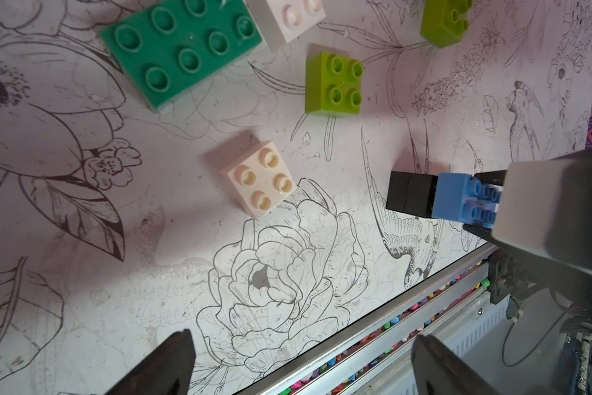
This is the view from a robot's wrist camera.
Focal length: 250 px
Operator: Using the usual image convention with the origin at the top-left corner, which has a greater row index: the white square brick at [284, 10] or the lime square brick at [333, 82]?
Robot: The lime square brick
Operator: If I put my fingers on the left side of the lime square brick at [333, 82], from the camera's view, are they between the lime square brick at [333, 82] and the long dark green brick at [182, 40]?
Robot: Yes
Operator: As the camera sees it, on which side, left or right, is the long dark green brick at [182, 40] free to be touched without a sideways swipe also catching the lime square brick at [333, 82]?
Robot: Left
